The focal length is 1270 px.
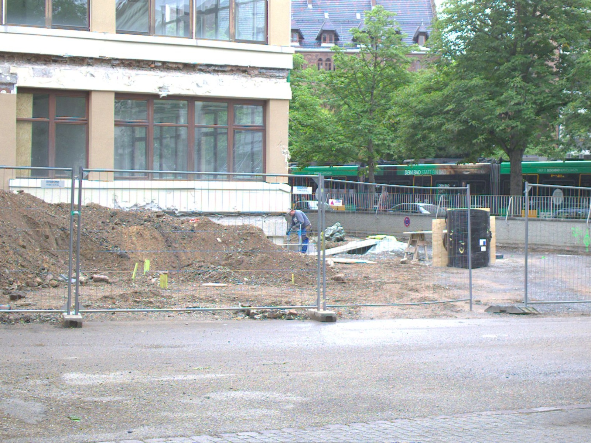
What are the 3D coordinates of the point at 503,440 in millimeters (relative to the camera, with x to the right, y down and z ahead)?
(1406, 1474, 8574)

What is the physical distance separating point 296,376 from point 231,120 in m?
27.4

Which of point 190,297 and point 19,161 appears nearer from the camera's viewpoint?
point 190,297

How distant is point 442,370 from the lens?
483 inches

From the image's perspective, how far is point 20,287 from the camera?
20.6 meters

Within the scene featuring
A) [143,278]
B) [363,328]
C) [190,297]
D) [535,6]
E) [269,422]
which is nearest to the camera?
[269,422]

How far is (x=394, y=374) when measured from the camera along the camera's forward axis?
11964mm

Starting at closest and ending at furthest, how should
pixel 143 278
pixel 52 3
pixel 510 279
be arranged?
1. pixel 143 278
2. pixel 510 279
3. pixel 52 3

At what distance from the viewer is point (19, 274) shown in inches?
828

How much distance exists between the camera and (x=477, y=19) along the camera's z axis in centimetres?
4898

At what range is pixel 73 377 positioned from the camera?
11342mm

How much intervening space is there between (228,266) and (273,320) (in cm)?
738

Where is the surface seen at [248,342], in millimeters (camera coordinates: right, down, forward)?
(-539, 1394, 14638)

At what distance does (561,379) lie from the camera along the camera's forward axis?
1182 cm

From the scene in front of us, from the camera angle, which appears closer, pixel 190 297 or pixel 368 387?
pixel 368 387

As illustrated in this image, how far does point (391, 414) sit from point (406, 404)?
0.39 m

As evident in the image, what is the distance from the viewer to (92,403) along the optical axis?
32.2 feet

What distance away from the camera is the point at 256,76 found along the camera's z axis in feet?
127

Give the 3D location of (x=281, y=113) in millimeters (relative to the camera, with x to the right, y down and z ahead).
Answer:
(-444, -3338, 39286)

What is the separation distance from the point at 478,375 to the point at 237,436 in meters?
4.03

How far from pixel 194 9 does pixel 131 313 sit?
2860cm

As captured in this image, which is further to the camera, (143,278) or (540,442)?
(143,278)

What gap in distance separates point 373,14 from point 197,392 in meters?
49.5
